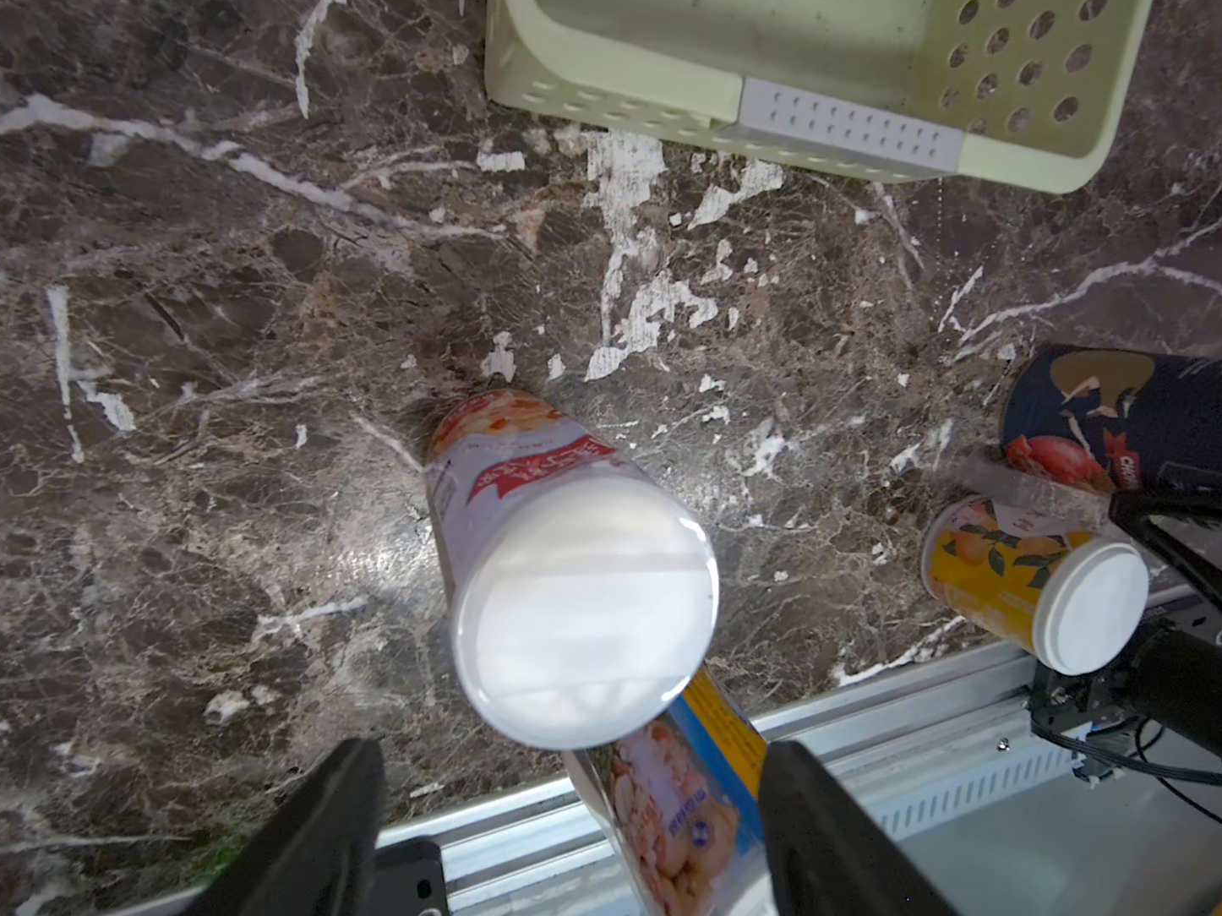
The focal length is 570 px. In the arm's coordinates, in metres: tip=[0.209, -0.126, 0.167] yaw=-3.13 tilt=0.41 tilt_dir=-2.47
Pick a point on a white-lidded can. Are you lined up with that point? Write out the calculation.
White-lidded can: at (580, 570)
Spot straight below the gripper: (520, 655)
Offset right in the picture ≈ 0.014 m
Offset up in the picture ≈ 0.018 m
Picture right, in the arm's axes = (cos(yaw), sin(yaw)) = (cos(-3.13), sin(-3.13)) = (-1.000, -0.012)
Picture up, in the arm's axes = (-sin(yaw), cos(yaw)) = (0.012, -1.000)
Move = offset right × picture right + offset up × picture up = 0.014 × (-1.000, -0.012) + 0.018 × (0.012, -1.000) = (-0.014, -0.018) m
Target = tip + move = (0.209, -0.126) + (-0.014, -0.018) = (0.195, -0.144) m
Distance to move = √((-0.014)² + (-0.018)²) = 0.023 m
Lined up (within 0.02 m)? 0.023 ≥ 0.02, so no
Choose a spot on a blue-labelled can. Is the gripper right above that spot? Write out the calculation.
Blue-labelled can: at (1115, 419)
Spot straight below the gripper: (520, 655)
Offset right in the picture ≈ 0.318 m
Offset up in the picture ≈ 0.020 m
Picture right, in the arm's axes = (cos(yaw), sin(yaw)) = (cos(-3.13), sin(-3.13)) = (-1.000, -0.012)
Picture up, in the arm's axes = (-sin(yaw), cos(yaw)) = (0.012, -1.000)
Move = offset right × picture right + offset up × picture up = 0.318 × (-1.000, -0.012) + 0.020 × (0.012, -1.000) = (-0.318, -0.024) m
Target = tip + move = (0.209, -0.126) + (-0.318, -0.024) = (-0.109, -0.150) m
Distance to move = √((-0.318)² + (-0.024)²) = 0.319 m
Lined up (within 0.02 m)? 0.319 ≥ 0.02, so no
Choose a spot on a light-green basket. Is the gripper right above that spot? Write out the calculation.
Light-green basket: at (868, 60)
Spot straight below the gripper: (520, 655)
Offset right in the picture ≈ 0.187 m
Offset up in the picture ≈ 0.170 m
Picture right, in the arm's axes = (cos(yaw), sin(yaw)) = (cos(-3.13), sin(-3.13)) = (-1.000, -0.012)
Picture up, in the arm's axes = (-sin(yaw), cos(yaw)) = (0.012, -1.000)
Move = offset right × picture right + offset up × picture up = 0.187 × (-1.000, -0.012) + 0.170 × (0.012, -1.000) = (-0.185, -0.172) m
Target = tip + move = (0.209, -0.126) + (-0.185, -0.172) = (0.024, -0.298) m
Distance to move = √((-0.185)² + (-0.172)²) = 0.253 m
Lined up (within 0.02 m)? 0.253 ≥ 0.02, so no
